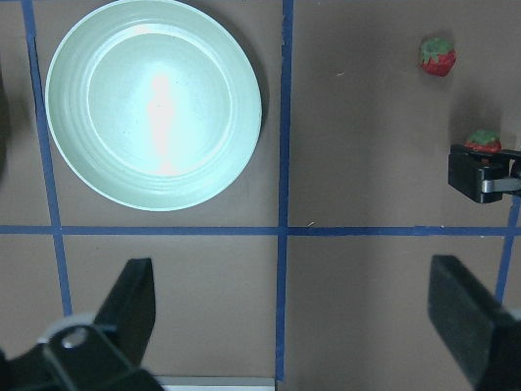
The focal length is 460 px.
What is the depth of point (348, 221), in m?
0.481
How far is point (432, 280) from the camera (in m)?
0.143
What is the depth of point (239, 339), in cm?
52.7
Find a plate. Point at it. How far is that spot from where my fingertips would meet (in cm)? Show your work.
Where the fingertips would meet: pixel (291, 265), depth ≈ 15.9 cm
Plate: pixel (153, 98), depth ≈ 43.7 cm
Forward = object depth - fingertip depth = 43.7 - 15.9 = 27.8 cm
Right of the fingertips ≈ -11.1 cm
Down from the fingertips ≈ -9.1 cm
Distance = sqrt(forward^2 + right^2 + down^2) = sqrt(27.8^2 + (-11.1)^2 + (-9.1)^2) = 31.3 cm
